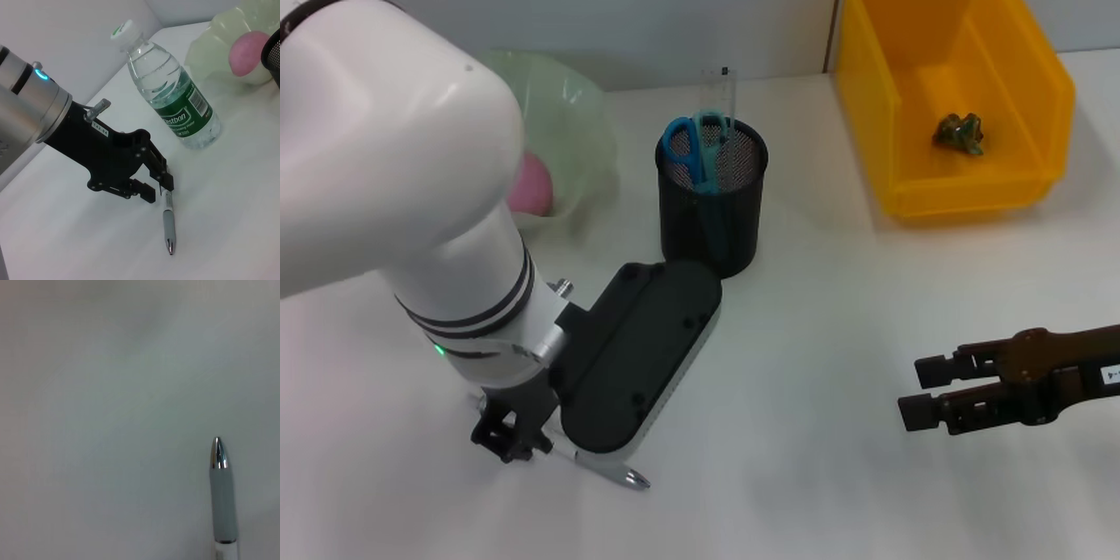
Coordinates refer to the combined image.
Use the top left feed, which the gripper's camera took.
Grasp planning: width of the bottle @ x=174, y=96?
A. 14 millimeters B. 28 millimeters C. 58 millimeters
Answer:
C. 58 millimeters
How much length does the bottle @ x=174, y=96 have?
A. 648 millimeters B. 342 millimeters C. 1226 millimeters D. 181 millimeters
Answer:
D. 181 millimeters
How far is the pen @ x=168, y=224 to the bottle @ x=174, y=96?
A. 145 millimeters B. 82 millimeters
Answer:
A. 145 millimeters
